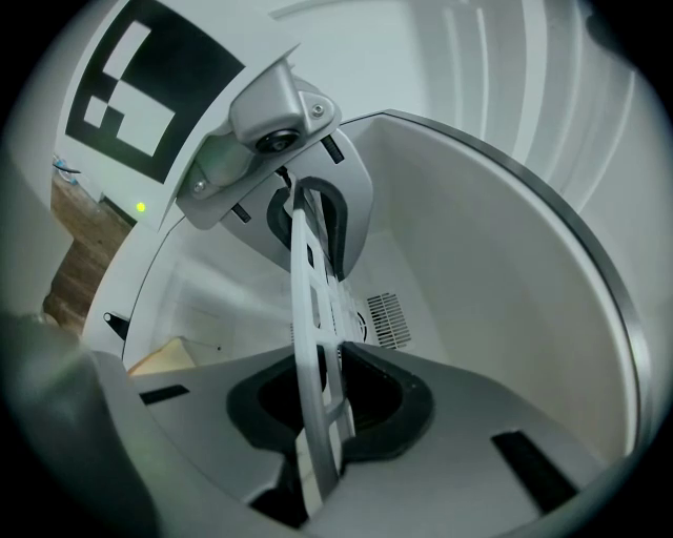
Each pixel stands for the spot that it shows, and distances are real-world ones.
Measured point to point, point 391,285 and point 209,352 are thirty-six centimetres apart.
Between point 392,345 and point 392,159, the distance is twenty-five centimetres.
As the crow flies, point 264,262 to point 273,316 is twelve centimetres.
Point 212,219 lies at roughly eight centimetres from the camera.
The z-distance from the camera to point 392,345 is twenty centimetres.
